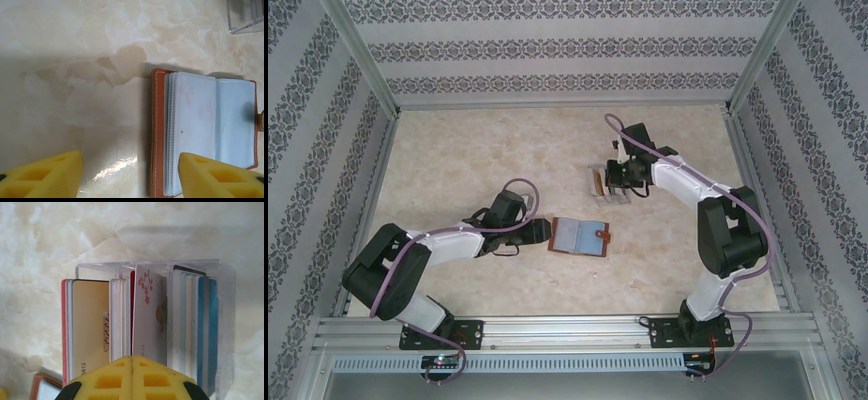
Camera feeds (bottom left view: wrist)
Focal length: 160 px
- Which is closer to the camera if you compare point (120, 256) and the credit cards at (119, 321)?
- The credit cards at (119, 321) is closest.
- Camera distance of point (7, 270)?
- It's 24.0 cm away.
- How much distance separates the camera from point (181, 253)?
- 15.6 cm or so.
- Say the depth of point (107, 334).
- 12.0 cm, roughly.
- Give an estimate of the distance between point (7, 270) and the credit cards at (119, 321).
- Roughly 23.3 cm in a straight line.
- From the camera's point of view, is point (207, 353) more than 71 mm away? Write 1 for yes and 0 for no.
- 1
